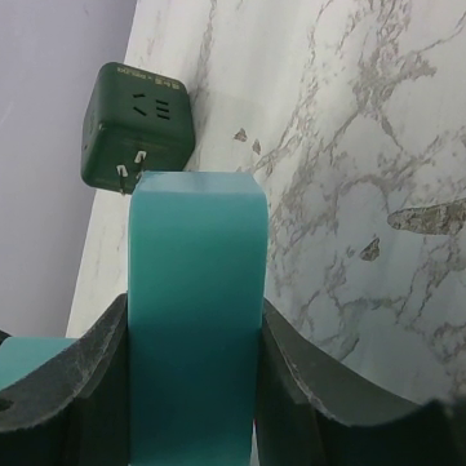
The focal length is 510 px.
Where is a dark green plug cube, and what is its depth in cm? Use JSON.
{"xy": [137, 129], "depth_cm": 28.0}
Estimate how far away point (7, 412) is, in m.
0.067
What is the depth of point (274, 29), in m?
0.227
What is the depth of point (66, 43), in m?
0.564
